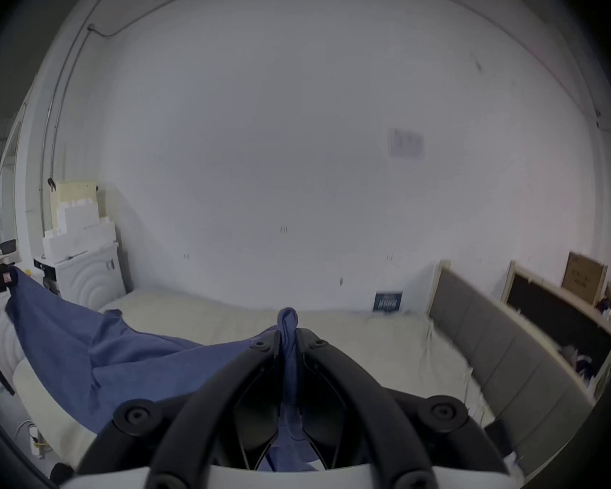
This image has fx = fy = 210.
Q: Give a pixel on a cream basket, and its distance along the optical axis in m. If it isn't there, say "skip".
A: skip
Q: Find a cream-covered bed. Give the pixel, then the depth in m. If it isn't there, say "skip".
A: [375, 348], 0.838 metres
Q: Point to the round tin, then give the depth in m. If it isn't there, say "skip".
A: skip
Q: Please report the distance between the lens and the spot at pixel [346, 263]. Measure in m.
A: 1.157
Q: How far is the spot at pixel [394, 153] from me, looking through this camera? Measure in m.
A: 1.007
